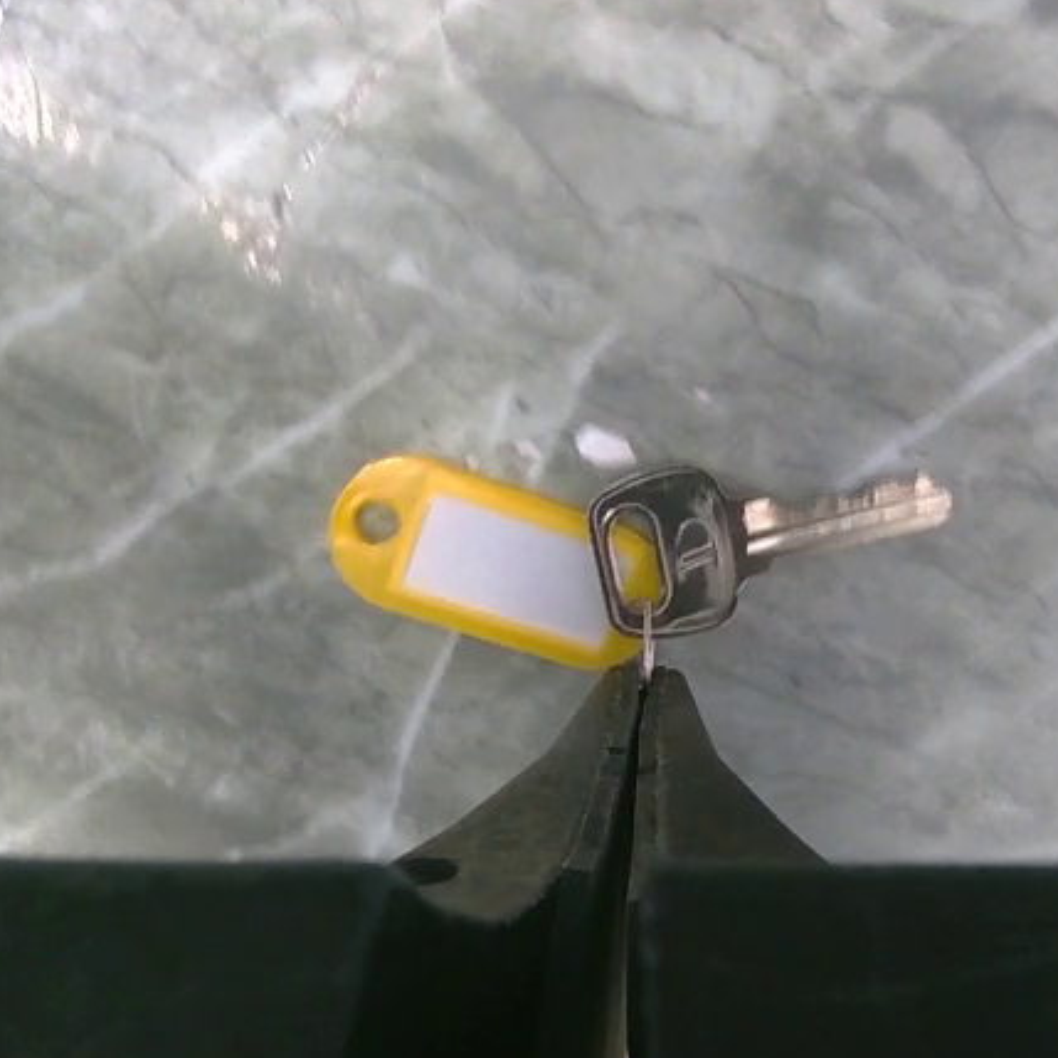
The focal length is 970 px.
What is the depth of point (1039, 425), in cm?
14.1
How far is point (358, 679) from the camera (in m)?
0.149
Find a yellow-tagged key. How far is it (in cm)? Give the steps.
Location: (457, 551)
Endpoints: (333, 509), (601, 594)
Span in pixels = sqrt((601 - 333)^2 + (594 - 509)^2) = 281 px
Real span: about 4.0 cm
Depth = focal length * real span / span in pixels = 970 * 4.0 / 281 = 13.8 cm
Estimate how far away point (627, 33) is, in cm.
11.4
